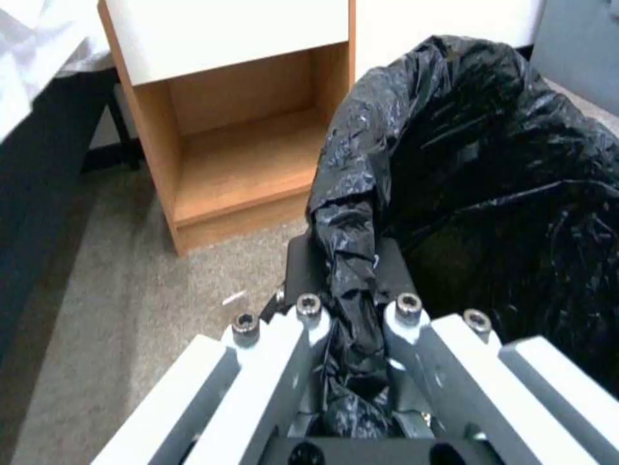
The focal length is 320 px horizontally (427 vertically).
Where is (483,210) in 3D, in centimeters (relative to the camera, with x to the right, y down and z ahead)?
(11.1, -1.0, 19.8)

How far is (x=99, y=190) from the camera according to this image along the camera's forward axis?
83.0cm

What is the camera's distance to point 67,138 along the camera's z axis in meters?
0.47

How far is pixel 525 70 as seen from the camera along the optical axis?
0.525 ft

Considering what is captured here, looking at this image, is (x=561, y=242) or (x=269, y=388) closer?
(x=269, y=388)

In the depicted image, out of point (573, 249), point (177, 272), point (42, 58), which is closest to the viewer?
point (573, 249)

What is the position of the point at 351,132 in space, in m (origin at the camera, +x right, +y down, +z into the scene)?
(0.016, -0.028, 0.118)

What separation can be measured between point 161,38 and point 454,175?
46.0 cm

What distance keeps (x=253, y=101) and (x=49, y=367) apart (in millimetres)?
614

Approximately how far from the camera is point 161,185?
57.9 centimetres

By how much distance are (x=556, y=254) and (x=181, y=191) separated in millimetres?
652

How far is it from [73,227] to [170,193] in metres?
0.32

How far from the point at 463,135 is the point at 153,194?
79.4cm

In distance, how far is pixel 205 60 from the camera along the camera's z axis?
49.9cm

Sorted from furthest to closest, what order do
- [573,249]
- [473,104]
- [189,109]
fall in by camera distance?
1. [189,109]
2. [573,249]
3. [473,104]

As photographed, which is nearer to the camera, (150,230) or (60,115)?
(60,115)

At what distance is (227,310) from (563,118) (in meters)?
0.51

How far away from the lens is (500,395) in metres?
0.06

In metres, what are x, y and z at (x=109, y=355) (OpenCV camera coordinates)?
(-0.334, 0.157, 0.524)

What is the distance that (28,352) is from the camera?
0.54 meters

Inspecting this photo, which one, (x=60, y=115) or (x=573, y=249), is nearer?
(x=573, y=249)

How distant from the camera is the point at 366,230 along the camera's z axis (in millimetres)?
102

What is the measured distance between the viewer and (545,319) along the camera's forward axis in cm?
20.7
